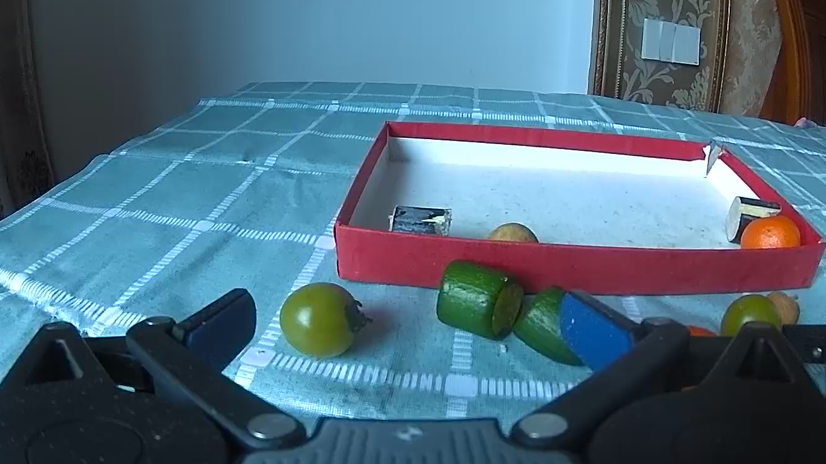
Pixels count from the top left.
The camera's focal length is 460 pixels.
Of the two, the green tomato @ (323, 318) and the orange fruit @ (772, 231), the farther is the orange fruit.
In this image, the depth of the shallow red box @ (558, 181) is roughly fourteen inches.
